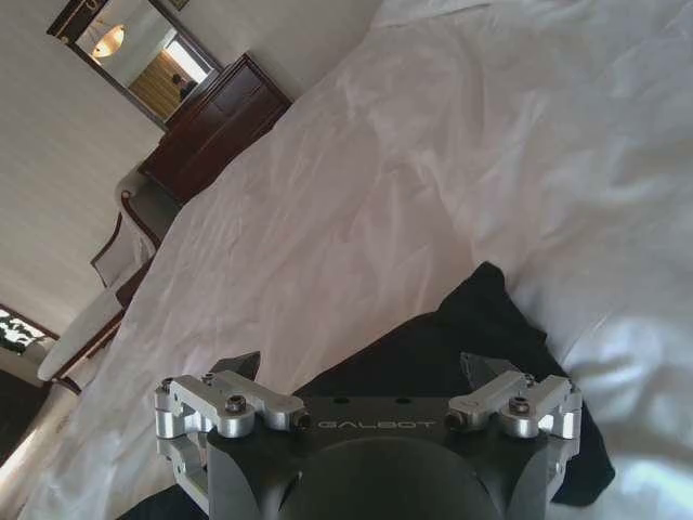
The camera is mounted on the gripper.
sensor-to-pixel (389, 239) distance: 51.5 centimeters
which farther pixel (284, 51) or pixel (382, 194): pixel (284, 51)
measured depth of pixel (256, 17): 319.2 centimeters
